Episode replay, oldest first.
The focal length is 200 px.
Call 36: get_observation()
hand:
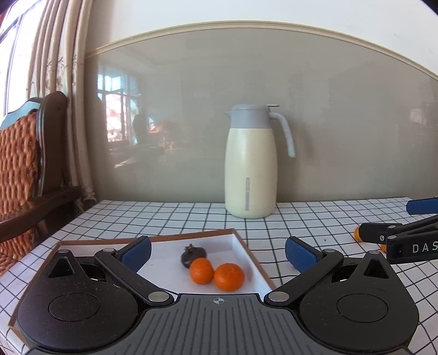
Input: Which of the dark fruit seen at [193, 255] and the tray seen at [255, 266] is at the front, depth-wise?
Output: the tray
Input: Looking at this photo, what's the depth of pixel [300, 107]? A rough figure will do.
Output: 536 millimetres
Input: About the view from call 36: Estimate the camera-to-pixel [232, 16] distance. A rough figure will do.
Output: 478 millimetres
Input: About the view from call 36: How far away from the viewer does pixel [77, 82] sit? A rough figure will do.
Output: 508 millimetres
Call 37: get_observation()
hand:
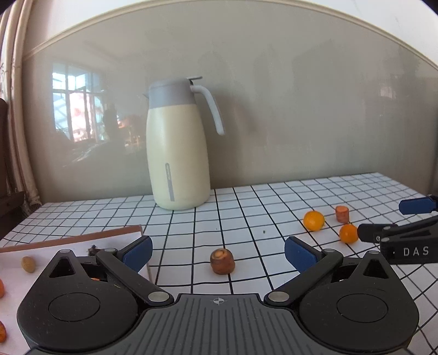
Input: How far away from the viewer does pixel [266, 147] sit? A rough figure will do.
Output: 536 millimetres
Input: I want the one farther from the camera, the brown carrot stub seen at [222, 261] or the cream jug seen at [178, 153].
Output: the cream jug
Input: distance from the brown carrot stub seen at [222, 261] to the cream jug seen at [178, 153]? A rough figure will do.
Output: 231 millimetres
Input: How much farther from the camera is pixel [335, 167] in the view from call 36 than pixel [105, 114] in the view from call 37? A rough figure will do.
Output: 95 millimetres
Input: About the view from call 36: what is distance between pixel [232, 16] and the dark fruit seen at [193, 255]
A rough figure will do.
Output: 682 millimetres
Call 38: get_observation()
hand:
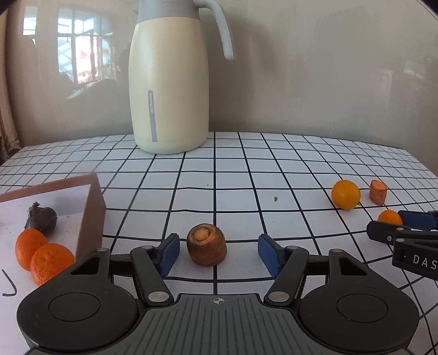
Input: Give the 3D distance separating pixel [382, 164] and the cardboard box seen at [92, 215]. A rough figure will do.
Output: 479 millimetres
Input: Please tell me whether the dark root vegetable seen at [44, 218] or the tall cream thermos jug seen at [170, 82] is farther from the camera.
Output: the tall cream thermos jug
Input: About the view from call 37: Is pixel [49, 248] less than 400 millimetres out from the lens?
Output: yes
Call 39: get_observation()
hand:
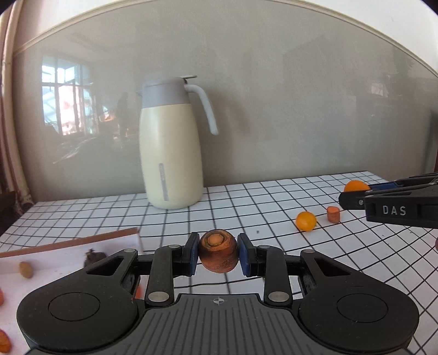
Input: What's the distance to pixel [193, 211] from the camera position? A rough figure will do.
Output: 416 millimetres
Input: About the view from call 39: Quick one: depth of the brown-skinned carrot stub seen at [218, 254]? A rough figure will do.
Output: 128 millimetres
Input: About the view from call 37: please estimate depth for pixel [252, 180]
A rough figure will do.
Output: 563 millimetres
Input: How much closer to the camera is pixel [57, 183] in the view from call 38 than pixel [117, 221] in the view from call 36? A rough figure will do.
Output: 311 millimetres
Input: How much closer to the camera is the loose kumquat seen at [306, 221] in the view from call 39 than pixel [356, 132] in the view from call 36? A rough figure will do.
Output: 215 millimetres
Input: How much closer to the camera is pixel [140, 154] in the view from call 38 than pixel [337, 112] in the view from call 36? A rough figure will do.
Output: 208 millimetres
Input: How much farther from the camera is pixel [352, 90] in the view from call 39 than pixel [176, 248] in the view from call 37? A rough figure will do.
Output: 205 millimetres
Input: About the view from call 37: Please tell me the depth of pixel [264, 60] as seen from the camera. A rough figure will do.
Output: 457 millimetres
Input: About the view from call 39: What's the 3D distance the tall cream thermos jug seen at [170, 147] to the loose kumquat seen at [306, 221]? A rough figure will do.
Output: 282 millimetres
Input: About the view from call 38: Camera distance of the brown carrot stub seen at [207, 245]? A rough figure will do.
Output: 142 millimetres
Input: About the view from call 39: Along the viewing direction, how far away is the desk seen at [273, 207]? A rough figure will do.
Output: 416 millimetres
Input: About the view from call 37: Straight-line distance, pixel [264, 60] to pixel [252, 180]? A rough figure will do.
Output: 338 millimetres
